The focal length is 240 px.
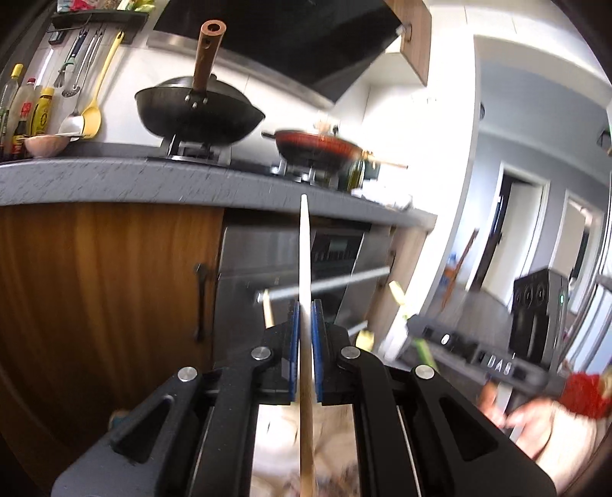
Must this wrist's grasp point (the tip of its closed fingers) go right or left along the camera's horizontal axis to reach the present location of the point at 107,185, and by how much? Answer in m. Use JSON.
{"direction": "left", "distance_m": 0.207}

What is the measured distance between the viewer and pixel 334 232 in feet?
1.74

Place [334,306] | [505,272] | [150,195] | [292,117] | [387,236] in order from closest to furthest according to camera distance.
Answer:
[150,195] → [334,306] → [387,236] → [292,117] → [505,272]

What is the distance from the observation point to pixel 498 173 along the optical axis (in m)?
2.46

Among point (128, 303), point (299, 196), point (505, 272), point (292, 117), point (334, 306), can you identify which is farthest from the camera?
point (505, 272)

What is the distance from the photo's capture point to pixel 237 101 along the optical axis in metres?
0.41

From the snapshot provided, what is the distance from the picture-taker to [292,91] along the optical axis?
0.86 meters

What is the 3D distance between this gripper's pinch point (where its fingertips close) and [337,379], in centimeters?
6.1

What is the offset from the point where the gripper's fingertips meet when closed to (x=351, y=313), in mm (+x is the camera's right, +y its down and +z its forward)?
(161, 172, 619)

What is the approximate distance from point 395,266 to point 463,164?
2.055ft

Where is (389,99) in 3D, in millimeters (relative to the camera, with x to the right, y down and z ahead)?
(516, -897, 1117)

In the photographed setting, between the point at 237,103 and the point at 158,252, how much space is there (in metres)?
0.35

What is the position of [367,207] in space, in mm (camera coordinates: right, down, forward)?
(148, -102, 525)

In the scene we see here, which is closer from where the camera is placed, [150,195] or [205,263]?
[150,195]

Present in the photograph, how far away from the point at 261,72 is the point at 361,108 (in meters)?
0.75

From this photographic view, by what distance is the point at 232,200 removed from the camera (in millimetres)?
297

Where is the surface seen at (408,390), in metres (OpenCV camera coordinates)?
(0.037, 0.049, 0.067)

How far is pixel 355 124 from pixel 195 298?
51.89 inches

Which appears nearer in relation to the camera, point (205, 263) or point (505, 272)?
point (205, 263)

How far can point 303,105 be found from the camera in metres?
0.96

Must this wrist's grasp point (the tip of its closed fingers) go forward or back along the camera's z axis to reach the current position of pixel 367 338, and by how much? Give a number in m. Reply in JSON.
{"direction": "forward", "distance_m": 0.139}

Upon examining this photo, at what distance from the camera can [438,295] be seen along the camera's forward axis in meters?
2.42

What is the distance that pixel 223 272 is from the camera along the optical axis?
1.188 feet

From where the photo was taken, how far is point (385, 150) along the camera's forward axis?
1.18 m

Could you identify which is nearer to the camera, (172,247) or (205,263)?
(172,247)

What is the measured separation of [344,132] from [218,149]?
915 millimetres

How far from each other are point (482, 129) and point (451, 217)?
10.272 feet
